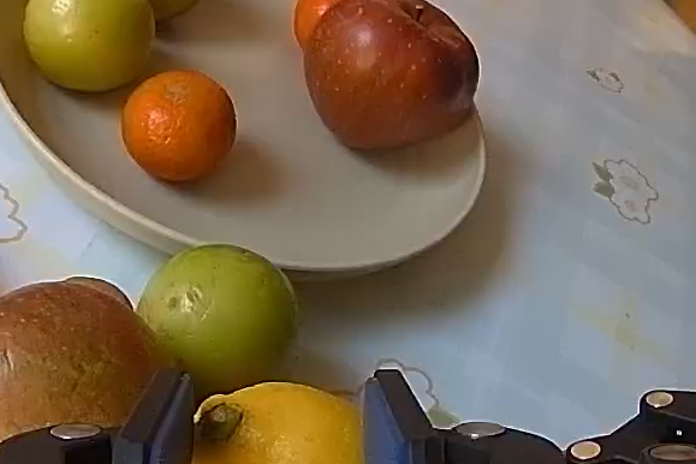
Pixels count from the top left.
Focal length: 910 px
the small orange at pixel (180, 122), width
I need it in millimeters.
37 millimeters
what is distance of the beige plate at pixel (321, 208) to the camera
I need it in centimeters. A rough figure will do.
32 centimeters
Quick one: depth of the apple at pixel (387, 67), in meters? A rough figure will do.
0.31 meters
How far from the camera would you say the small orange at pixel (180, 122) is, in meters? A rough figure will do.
0.29 meters
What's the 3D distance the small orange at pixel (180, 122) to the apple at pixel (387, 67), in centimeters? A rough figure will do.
8 centimeters
